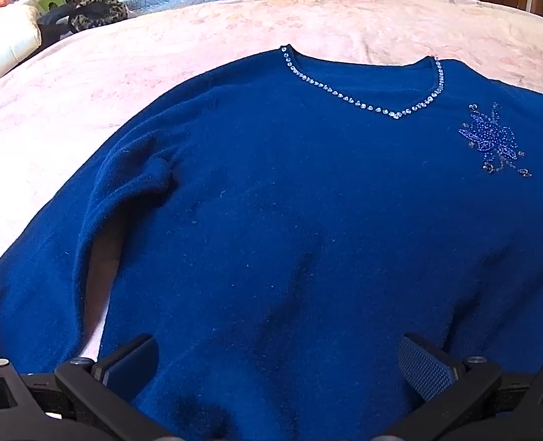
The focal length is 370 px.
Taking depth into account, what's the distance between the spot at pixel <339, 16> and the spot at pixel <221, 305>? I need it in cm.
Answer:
I get 54.5cm.
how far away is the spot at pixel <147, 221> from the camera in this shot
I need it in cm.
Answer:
Around 24.6cm.
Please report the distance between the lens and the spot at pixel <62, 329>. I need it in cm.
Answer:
Somewhere near 19.8cm.
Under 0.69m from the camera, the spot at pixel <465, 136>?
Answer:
yes
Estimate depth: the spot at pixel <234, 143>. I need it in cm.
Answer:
30.6cm.
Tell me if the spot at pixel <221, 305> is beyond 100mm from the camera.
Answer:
yes
